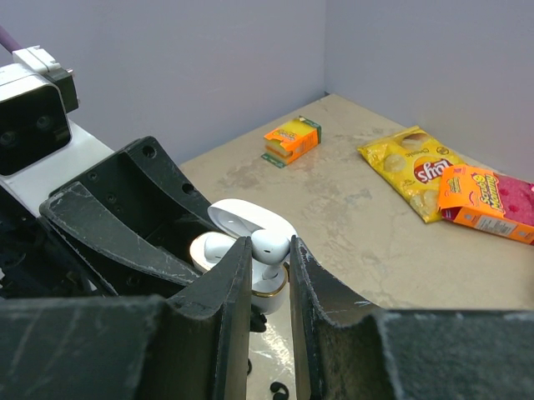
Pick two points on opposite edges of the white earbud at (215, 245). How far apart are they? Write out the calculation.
Physical size ≈ 1.5 cm
Opposite edges: (206, 258), (224, 235)
Size in pixels = sqrt((224 - 206)^2 + (258 - 235)^2) = 29 px
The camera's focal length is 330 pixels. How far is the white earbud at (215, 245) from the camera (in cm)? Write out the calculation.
Distance = focal length * physical size / size in pixels = 330 * 1.5 / 29 = 17.1 cm
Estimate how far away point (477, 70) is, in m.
0.60
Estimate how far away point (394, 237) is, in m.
0.56
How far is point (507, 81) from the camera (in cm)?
57.1
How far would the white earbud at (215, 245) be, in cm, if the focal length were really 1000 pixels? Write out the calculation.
Distance = focal length * physical size / size in pixels = 1000 * 1.5 / 29 = 51.7 cm
